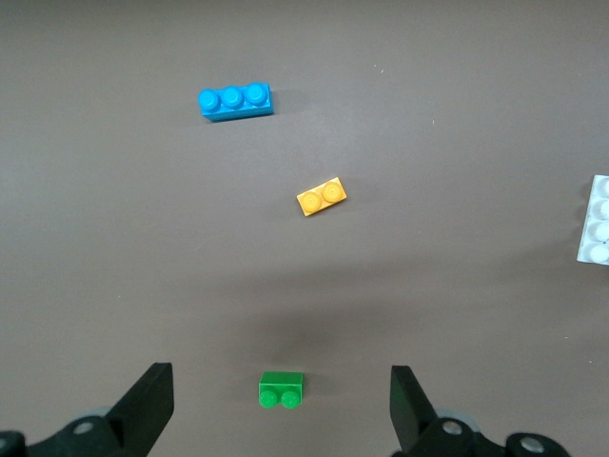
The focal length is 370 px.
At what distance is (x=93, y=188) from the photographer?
21.49 inches

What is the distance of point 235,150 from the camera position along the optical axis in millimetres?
535

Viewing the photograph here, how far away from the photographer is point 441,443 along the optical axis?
9.8 centimetres

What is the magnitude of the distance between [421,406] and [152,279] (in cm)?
51.8

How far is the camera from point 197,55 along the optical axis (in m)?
0.522

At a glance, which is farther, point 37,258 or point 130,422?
point 37,258

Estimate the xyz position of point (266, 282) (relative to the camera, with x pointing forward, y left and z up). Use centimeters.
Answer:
(55.3, 6.1, -7.4)

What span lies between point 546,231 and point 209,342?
528mm

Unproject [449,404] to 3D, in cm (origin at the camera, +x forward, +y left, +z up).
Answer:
(56.5, -21.9, -26.5)

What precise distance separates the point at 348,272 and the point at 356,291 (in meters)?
0.031

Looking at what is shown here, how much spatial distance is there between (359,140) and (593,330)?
450 millimetres

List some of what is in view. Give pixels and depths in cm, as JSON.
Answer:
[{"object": "yellow block", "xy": [322, 197], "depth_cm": 50.2}, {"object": "green brick", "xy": [281, 388], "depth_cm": 52.8}]

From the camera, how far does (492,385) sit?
1.835ft

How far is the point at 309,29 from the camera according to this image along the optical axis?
0.514m

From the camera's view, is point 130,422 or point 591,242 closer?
point 130,422

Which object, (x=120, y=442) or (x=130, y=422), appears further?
(x=130, y=422)

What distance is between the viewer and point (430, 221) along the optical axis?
53.7 centimetres

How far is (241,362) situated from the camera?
0.568m
